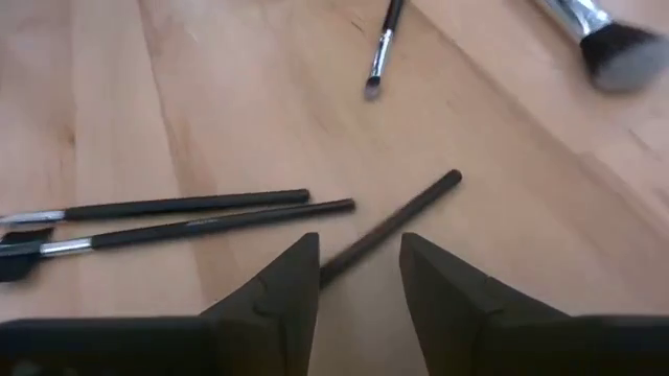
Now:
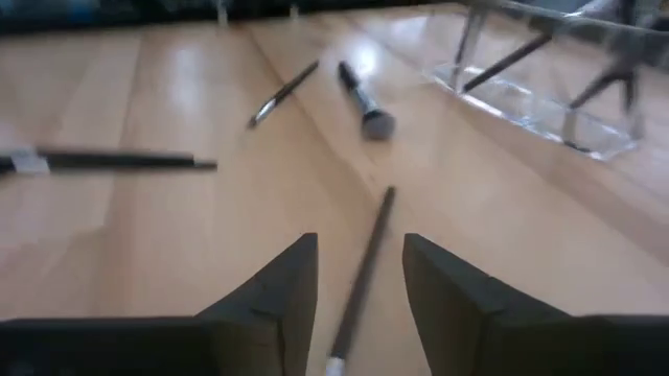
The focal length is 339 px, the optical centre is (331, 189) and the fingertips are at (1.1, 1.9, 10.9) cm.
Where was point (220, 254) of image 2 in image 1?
out of view
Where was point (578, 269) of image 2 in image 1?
out of view
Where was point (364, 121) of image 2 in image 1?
[592, 58]
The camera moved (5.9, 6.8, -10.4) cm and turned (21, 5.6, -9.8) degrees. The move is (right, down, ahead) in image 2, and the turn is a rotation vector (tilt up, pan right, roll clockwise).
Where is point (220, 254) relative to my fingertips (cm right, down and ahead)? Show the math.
Match in image 1: out of view, so can't triangulate
Depth ≈ 16.7 cm
Right of the camera = (x − centre x) × depth ÷ focal length = (220 − 331) × 16.7 ÷ 339 = -5.5 cm
Down from the camera = (y − centre y) × depth ÷ focal length = (254 − 189) × 16.7 ÷ 339 = 3.2 cm
Offset = (right, down, depth) − fingertips = (-5.5, 3.2, 16.7) − (1.1, 1.9, 10.9) = (-6.6, 1.3, 5.8) cm
Would the fingertips close on that exact spot? no
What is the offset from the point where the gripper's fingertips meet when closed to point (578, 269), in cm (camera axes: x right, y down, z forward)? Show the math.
Match in image 1: out of view, so can't triangulate
Depth ≈ 16.2 cm
Right of the camera = (x − centre x) × depth ÷ focal length = (578 − 331) × 16.2 ÷ 339 = 11.8 cm
Down from the camera = (y − centre y) × depth ÷ focal length = (269 − 189) × 16.2 ÷ 339 = 3.8 cm
Offset = (right, down, depth) − fingertips = (11.8, 3.8, 16.2) − (1.1, 1.9, 10.9) = (10.7, 1.9, 5.3) cm
Would the fingertips close on that exact spot? no
